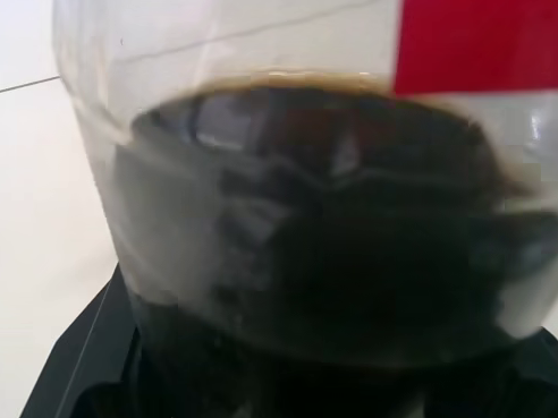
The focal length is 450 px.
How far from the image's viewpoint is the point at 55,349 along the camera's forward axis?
7.1cm

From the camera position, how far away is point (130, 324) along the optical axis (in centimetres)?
7.0

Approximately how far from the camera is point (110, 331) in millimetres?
68

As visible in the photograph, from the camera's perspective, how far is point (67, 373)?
61 millimetres

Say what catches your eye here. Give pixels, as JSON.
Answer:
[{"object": "red label", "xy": [500, 7]}, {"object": "dark drink", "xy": [341, 269]}]

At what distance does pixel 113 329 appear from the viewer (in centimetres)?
6.8

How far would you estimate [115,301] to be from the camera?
0.240 feet

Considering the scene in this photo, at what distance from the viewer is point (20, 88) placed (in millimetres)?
239
